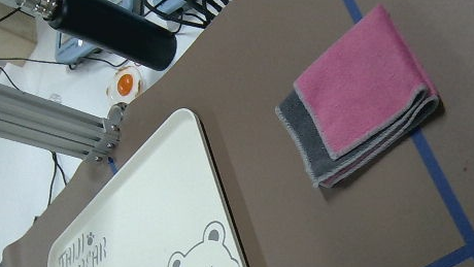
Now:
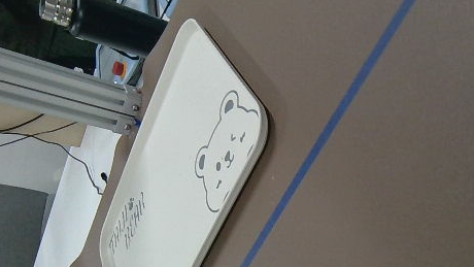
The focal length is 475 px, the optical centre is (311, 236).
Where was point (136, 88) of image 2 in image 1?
[115, 124]
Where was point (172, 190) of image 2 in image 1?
[140, 265]
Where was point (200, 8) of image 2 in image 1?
[201, 97]
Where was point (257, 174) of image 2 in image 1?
out of view
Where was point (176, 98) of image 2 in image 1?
[159, 173]
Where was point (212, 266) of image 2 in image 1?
out of view
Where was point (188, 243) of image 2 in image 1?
out of view
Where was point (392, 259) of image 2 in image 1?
out of view
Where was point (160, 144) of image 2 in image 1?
[133, 205]
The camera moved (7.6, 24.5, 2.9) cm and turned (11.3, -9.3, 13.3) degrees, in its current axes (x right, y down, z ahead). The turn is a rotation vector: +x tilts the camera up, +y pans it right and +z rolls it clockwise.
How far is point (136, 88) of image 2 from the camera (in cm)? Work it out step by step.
In image 1: (115, 124)
Lens distortion: small
With the camera's turn undone = (115, 124) rotated by (-11.3, 9.3, -13.3) degrees = (194, 258)
Disparity in y = 258 - 88 = 170 px
Pixels from centre = 258 - 236 = 22 px
Depth = (focal length · move down - pixels from centre · move ahead) / disparity = (475 · 24.5 - 22 · 2.9) / 170 = (11637.5 - 63.8) / 170 = 11573.7 / 170 = 68.1 cm
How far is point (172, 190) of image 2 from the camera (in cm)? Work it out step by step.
In image 1: (140, 265)
Lens distortion: small
With the camera's turn undone = (140, 265) rotated by (-11.3, 9.3, -13.3) degrees = (240, 388)
Disparity in y = 388 - 190 = 198 px
Pixels from centre = 388 - 236 = 152 px
Depth = (focal length · move down - pixels from centre · move ahead) / disparity = (475 · 24.5 - 152 · 2.9) / 198 = (11637.5 - 440.8) / 198 = 11196.7 / 198 = 56.5 cm
